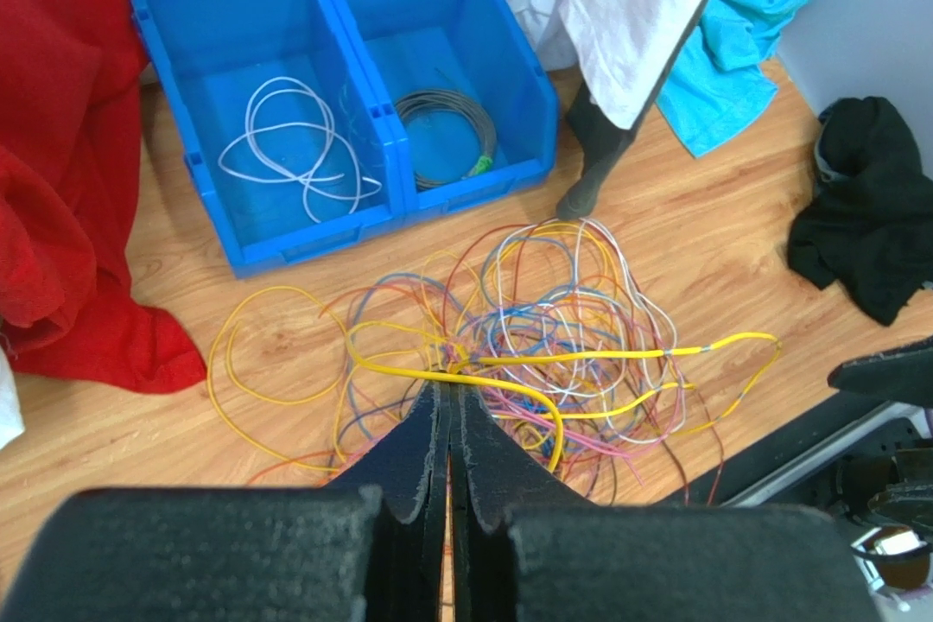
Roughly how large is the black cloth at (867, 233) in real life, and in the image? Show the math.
Physical span ≈ 21.0 cm
Opposite edges: (819, 138), (904, 305)
Apparent span = sqrt((904 - 819)^2 + (305 - 138)^2) = 187 px
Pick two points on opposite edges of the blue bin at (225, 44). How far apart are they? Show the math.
Physical span ≈ 14.9 cm
Opposite edges: (183, 143), (365, 78)
Apparent span = sqrt((365 - 183)^2 + (143 - 78)^2) = 193 px
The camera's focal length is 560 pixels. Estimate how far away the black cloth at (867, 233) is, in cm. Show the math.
Depth = focal length * physical span / apparent span = 560 * 21.0 / 187 = 62.9 cm
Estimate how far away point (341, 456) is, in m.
0.475
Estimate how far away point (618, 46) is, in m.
0.362
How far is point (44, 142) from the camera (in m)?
0.372
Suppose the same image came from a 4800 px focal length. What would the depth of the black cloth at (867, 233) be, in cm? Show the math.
Depth = focal length * physical span / apparent span = 4800 * 21.0 / 187 = 539.0 cm
